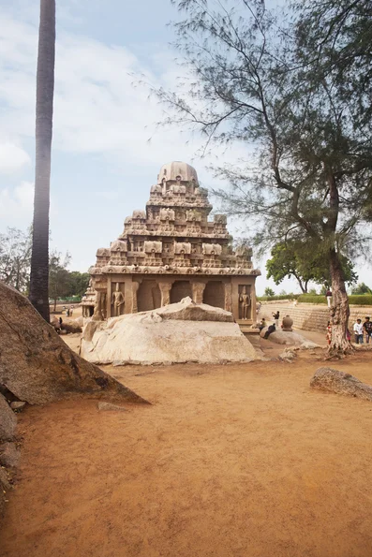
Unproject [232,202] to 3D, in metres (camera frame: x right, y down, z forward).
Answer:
(1.51, -2.45, 10.47)

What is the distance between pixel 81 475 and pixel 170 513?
2.54 ft

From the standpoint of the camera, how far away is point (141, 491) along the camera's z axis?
225 cm

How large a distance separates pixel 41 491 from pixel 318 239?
9.63m

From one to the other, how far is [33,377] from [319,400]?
3815mm

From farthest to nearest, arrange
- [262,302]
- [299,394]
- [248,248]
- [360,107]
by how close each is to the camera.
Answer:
[262,302]
[248,248]
[360,107]
[299,394]

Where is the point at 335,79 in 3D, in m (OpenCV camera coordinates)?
(2.86, -3.81, 6.19)

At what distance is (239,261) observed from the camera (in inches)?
633

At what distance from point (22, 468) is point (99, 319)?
544 inches

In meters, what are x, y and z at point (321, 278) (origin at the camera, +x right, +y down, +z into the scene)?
(14.03, -0.01, 33.55)

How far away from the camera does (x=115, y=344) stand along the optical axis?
9039 millimetres

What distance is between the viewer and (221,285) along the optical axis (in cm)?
1575

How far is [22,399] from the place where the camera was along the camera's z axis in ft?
11.8

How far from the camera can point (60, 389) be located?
388 centimetres

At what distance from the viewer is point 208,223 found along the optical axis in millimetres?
17981

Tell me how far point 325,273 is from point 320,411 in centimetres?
1135

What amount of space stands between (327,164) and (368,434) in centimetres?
812

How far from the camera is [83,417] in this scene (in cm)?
350

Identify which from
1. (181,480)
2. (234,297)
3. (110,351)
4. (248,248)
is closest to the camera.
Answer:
(181,480)

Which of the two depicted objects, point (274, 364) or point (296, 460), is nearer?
point (296, 460)

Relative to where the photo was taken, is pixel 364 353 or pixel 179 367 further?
pixel 364 353

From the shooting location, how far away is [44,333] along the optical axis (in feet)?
12.9
